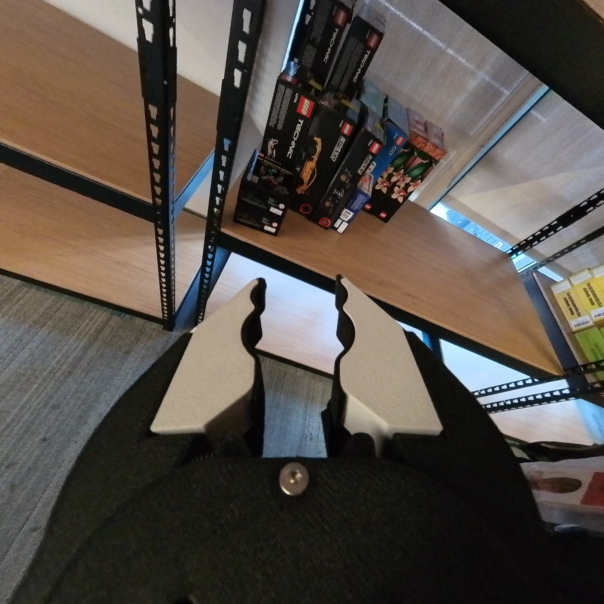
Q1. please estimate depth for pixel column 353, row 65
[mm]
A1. I'd estimate 570 millimeters.

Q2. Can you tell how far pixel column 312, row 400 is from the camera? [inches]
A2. Approximately 45.5 inches.

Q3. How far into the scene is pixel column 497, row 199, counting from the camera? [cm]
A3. Maybe 111.1 centimeters.

